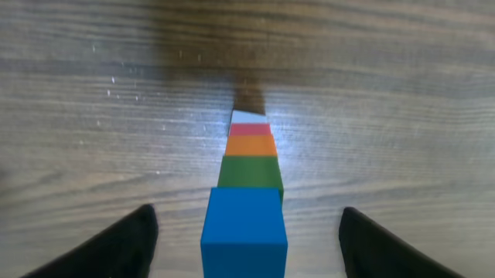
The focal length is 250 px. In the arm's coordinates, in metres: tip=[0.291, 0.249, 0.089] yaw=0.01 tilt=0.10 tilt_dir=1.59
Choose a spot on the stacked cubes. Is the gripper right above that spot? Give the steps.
Stacked cubes: pixel (247, 177)
Going straight down, the gripper lands at: (247, 219)
Gap right in the picture ≈ 0.000 m
Gap up in the picture ≈ 0.013 m
Picture right, in the arm's axes = (cos(yaw), sin(yaw)) = (cos(0.01), sin(0.01)) = (1.000, 0.010)
Picture up, in the arm's axes = (-sin(yaw), cos(yaw)) = (-0.010, 1.000)
Move = gap right · picture right + gap up · picture up = 0.000 · (1.000, 0.010) + 0.013 · (-0.010, 1.000) = (0.000, 0.013) m
Goal = tip + move = (0.291, 0.249) + (0.000, 0.013) = (0.291, 0.262) m
Length of the move = √(0.000² + 0.013²) = 0.013 m
Lined up (within 0.02 m)? 0.013 < 0.02, so yes
